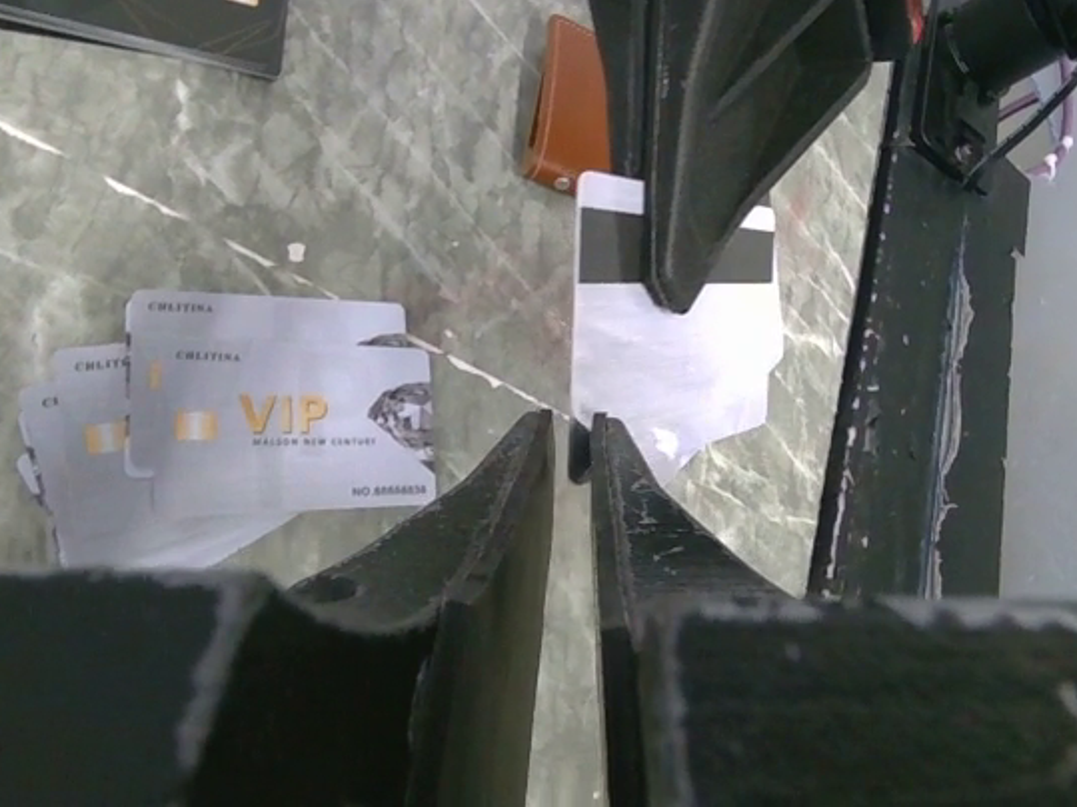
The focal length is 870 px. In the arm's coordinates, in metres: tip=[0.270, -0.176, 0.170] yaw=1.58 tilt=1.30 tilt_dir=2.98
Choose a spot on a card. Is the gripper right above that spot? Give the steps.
Card: at (300, 422)
Where the gripper would land: (334, 537)
Offset right in the picture ≈ -0.018 m
Offset up in the picture ≈ 0.033 m
Picture right, in the arm's axes = (cos(yaw), sin(yaw)) = (cos(1.58), sin(1.58)) = (-0.009, 1.000)
Picture up, in the arm's axes = (-sin(yaw), cos(yaw)) = (-1.000, -0.009)
Move = offset right × picture right + offset up × picture up = -0.018 × (-0.009, 1.000) + 0.033 × (-1.000, -0.009) = (-0.033, -0.018) m
Goal = tip + move = (0.270, -0.176) + (-0.033, -0.018) = (0.237, -0.194) m
Distance to move = √((-0.033)² + (-0.018)²) = 0.038 m
Lined up (within 0.02 m)? 0.038 ≥ 0.02, so no
